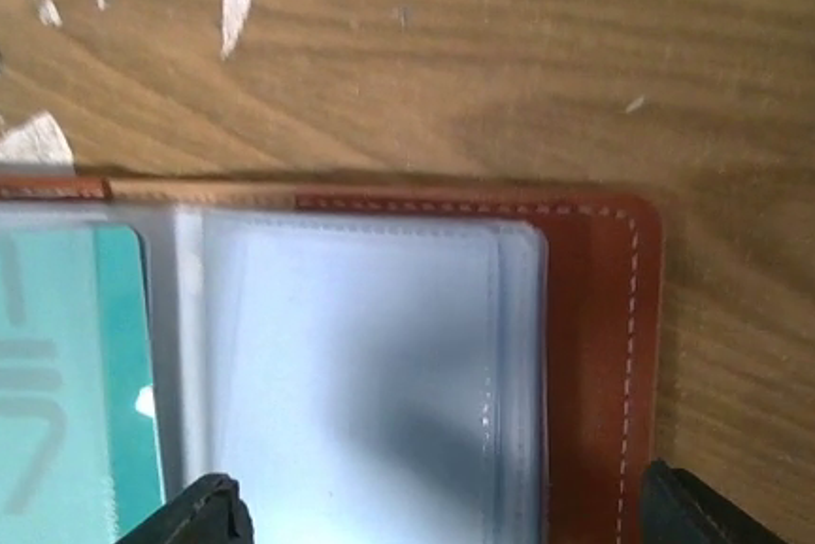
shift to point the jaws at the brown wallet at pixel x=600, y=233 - 0.022 m right / 0.028 m up.
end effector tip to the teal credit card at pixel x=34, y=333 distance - 0.091 m.
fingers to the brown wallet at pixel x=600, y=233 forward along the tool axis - 0.027 m.
